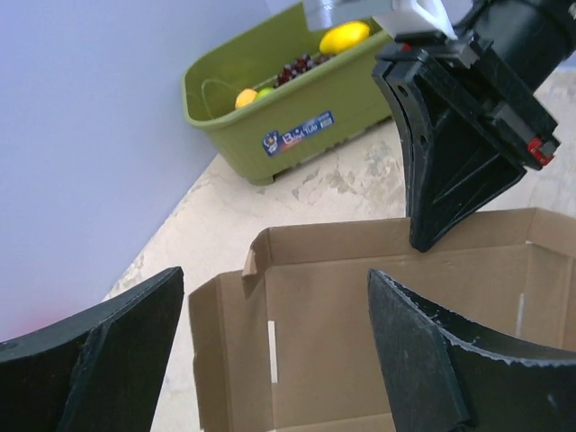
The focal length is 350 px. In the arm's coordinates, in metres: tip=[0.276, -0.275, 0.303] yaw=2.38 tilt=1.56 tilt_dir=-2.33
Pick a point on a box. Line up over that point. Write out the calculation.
Box: at (286, 359)
Going straight down, the gripper lands at: (363, 377)
Gap right in the picture ≈ -0.045 m
Gap up in the picture ≈ 0.008 m
Picture right, in the arm's axes = (cos(yaw), sin(yaw)) = (cos(2.38), sin(2.38)) = (-0.724, 0.690)
Picture up, in the arm's axes = (-sin(yaw), cos(yaw)) = (-0.690, -0.724)
Move = gap right * picture right + gap up * picture up = -0.045 * (-0.724, 0.690) + 0.008 * (-0.690, -0.724) = (0.027, -0.037) m
New position = tip + move = (0.276, -0.275) + (0.027, -0.037) = (0.303, -0.312) m
Distance to move = sqrt(0.027^2 + (-0.037)^2) = 0.046 m
Lined up to begin with (within 0.02 m)? 0.046 >= 0.02, so no
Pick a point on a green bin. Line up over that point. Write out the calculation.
Green bin: at (335, 101)
Going straight down, the gripper lands at: (363, 377)
Gap right in the picture ≈ 0.007 m, after correcting for the viewing angle (in raw pixels, the point is left of the landing spot)
Gap up in the picture ≈ 0.406 m
Picture right, in the arm's axes = (cos(yaw), sin(yaw)) = (cos(2.38), sin(2.38)) = (-0.724, 0.690)
Picture up, in the arm's axes = (-sin(yaw), cos(yaw)) = (-0.690, -0.724)
Move = gap right * picture right + gap up * picture up = 0.007 * (-0.724, 0.690) + 0.406 * (-0.690, -0.724) = (-0.285, -0.289) m
New position = tip + move = (0.276, -0.275) + (-0.285, -0.289) = (-0.009, -0.564) m
Distance to move = sqrt((-0.285)^2 + (-0.289)^2) = 0.406 m
Lined up to begin with (within 0.02 m)? 0.406 >= 0.02, so no
